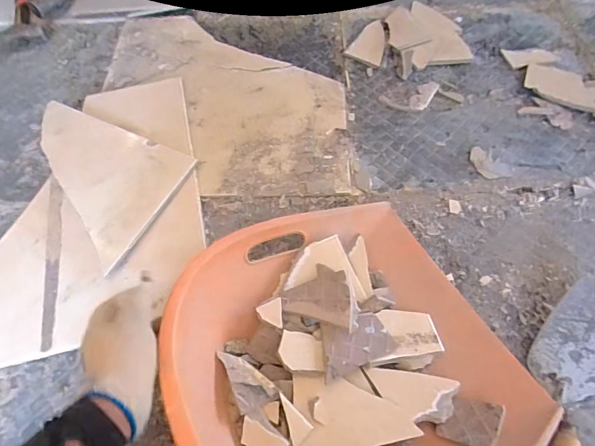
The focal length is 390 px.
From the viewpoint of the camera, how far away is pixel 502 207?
0.646 meters

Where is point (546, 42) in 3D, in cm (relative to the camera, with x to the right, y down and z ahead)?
(52.7, -38.2, 82.8)

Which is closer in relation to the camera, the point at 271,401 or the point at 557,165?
the point at 271,401

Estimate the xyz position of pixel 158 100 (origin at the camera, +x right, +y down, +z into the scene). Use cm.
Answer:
(-27.5, -24.2, 78.2)

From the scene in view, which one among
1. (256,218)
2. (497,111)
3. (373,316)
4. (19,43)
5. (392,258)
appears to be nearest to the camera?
(373,316)

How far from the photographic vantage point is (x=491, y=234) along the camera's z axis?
0.626 meters

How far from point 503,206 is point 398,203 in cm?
17.1

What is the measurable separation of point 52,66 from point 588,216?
3.606 ft

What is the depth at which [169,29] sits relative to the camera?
893 millimetres

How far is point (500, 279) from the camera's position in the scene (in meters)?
0.586

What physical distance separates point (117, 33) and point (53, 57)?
15.1 centimetres

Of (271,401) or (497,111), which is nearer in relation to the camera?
(271,401)

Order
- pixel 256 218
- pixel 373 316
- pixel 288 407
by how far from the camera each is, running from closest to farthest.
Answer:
pixel 288 407
pixel 373 316
pixel 256 218

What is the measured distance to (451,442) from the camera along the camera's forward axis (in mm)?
460

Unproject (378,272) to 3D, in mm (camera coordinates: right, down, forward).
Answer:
(119, 73, 575)

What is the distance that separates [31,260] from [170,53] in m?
0.510

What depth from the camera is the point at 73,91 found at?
834mm

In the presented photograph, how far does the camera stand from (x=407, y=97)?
2.491 ft

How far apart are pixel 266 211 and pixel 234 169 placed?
0.101m

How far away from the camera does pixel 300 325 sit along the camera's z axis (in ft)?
1.720

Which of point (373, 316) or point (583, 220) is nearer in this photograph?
point (373, 316)

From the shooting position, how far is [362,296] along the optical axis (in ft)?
1.794

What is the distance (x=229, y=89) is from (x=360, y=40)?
30.4 cm
